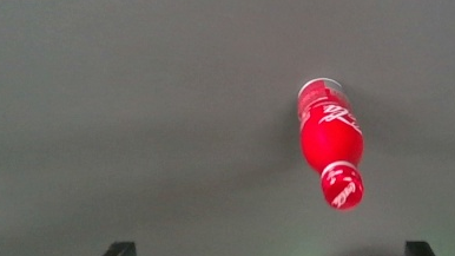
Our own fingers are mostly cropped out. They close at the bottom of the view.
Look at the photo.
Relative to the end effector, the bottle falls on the right.
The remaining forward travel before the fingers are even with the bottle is 200 millimeters.
